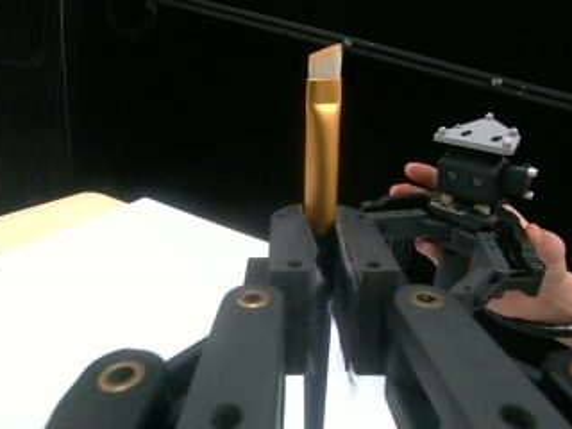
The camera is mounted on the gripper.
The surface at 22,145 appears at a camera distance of 1.230 meters.
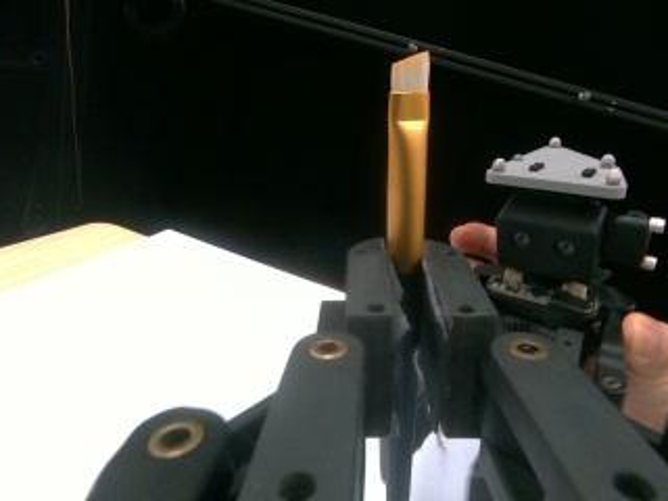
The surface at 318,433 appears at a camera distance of 0.052 meters.
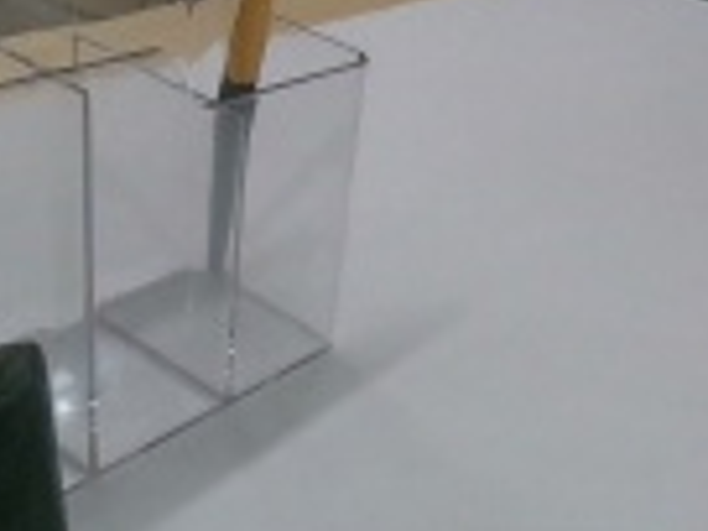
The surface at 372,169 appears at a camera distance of 0.427 meters.
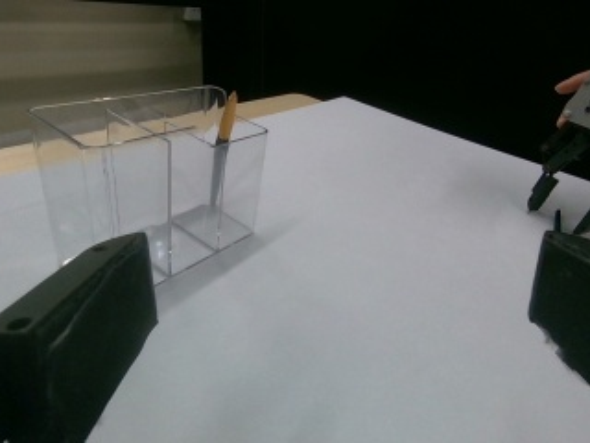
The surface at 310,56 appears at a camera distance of 1.450 meters.
